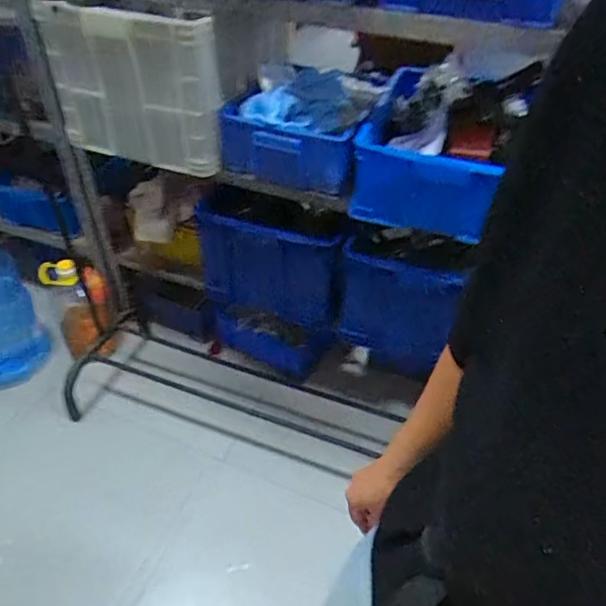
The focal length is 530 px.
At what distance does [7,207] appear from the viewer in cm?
157.8

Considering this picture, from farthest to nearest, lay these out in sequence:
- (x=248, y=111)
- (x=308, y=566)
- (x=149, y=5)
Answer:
(x=308, y=566) → (x=248, y=111) → (x=149, y=5)

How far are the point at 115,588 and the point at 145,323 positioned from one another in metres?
0.727

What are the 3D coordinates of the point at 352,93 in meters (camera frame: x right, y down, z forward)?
(0.114, -0.486, 1.243)

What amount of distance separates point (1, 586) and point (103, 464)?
0.338 m

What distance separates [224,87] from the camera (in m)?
1.261

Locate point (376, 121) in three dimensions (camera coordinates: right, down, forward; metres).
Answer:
(0.157, -0.392, 1.151)

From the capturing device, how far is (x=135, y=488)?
1374 millimetres

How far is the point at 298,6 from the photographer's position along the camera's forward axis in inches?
38.49

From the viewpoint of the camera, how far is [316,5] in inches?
39.93

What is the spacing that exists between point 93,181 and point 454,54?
3.159 feet

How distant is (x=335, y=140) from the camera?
1.113m

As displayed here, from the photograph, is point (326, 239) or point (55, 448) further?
point (55, 448)

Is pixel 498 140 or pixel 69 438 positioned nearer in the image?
pixel 498 140

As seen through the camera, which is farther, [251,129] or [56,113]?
[56,113]

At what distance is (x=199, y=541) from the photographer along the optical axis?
127.8cm

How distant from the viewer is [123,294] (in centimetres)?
161.4

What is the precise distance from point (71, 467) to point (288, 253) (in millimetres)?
817

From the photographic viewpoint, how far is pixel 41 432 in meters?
1.627

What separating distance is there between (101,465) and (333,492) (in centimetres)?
61.8

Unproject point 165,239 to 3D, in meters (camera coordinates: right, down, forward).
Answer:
(-0.383, -0.177, 1.488)

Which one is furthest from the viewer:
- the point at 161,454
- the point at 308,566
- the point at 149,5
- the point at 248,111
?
the point at 161,454

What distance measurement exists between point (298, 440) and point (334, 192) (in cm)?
65.4
